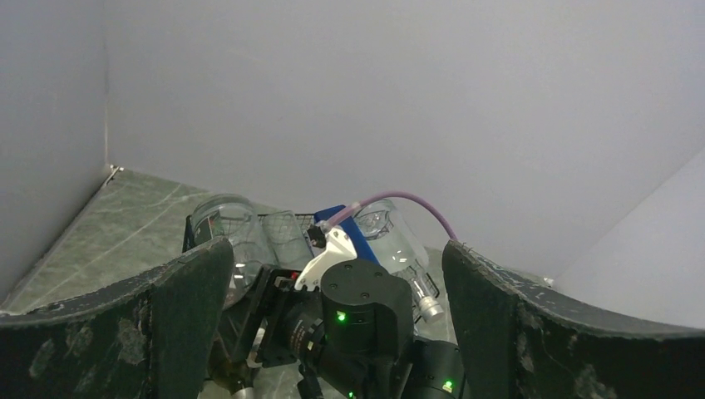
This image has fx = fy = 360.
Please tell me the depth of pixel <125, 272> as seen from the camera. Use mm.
578 mm
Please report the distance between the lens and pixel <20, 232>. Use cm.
51.5 cm
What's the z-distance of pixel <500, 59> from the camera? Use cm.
65.5 cm
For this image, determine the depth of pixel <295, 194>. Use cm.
81.8 cm
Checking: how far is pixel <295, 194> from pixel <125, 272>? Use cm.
36.4 cm
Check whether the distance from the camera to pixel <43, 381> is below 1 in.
No
